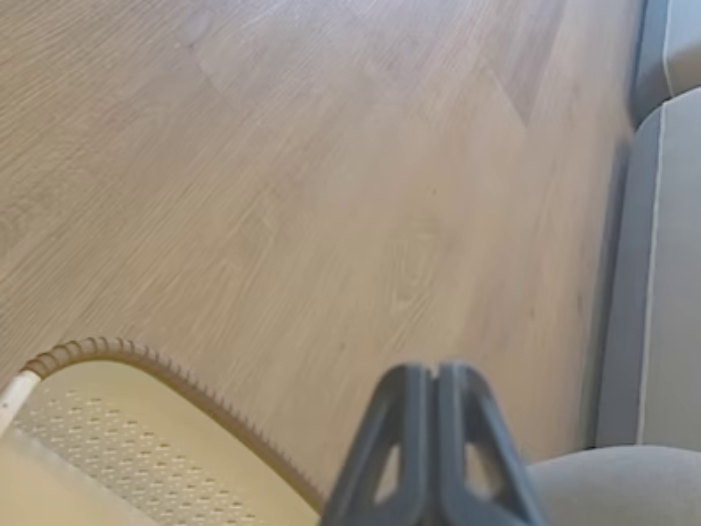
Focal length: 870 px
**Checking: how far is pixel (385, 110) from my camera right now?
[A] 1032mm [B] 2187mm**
[A]

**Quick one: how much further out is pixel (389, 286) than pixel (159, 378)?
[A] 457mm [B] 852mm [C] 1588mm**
[A]

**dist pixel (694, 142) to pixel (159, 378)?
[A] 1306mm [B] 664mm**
[A]

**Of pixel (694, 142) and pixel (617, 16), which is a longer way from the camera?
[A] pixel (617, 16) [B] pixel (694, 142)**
[A]

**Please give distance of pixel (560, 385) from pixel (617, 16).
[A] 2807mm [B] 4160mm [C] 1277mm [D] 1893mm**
[C]

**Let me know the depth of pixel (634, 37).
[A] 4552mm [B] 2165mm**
[B]

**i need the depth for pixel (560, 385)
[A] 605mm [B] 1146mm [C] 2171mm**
[B]

